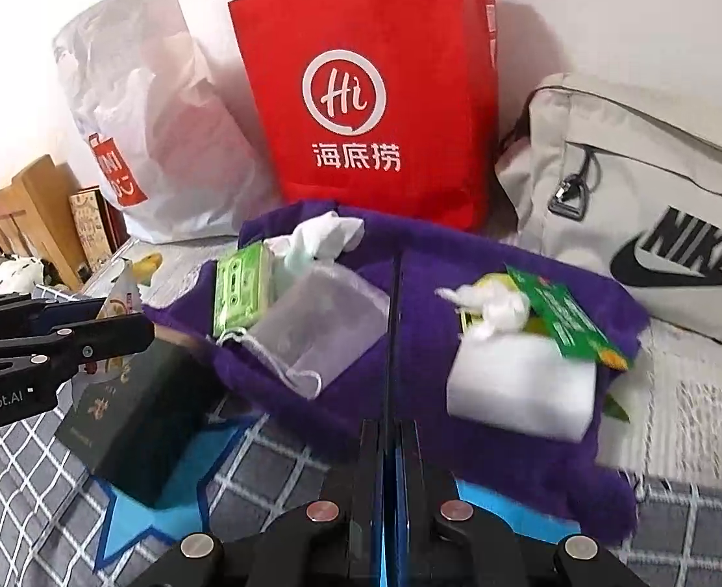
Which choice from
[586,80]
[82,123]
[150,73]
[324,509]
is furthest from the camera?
[82,123]

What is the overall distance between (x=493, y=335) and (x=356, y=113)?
23.8 centimetres

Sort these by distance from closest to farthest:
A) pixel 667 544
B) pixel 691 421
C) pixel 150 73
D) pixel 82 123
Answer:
1. pixel 667 544
2. pixel 691 421
3. pixel 150 73
4. pixel 82 123

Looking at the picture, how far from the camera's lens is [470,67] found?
0.273 meters

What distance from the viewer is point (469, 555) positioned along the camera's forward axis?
2.38 inches

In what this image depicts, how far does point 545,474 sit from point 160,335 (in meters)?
0.273

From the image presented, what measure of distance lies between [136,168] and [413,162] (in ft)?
0.970

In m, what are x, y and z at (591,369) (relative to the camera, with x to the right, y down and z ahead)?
(0.126, 0.040, 0.190)

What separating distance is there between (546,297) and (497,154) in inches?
7.33

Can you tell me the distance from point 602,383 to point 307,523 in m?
0.218

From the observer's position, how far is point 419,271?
0.360 metres

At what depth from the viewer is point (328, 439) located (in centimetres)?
23.0

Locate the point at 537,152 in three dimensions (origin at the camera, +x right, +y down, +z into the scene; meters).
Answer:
(0.151, -0.126, 0.310)

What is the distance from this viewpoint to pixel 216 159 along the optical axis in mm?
413

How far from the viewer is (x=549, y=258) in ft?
1.004

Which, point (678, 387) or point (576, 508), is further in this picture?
point (678, 387)

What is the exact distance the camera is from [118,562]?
196 mm

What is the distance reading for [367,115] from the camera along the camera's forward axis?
33.5 centimetres

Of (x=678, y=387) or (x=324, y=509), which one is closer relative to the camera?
(x=324, y=509)

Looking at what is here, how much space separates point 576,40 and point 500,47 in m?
0.084

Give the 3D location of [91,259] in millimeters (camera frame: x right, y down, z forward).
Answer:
(-675, -100, 836)

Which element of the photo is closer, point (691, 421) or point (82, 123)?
point (691, 421)

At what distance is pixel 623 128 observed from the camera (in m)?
0.247
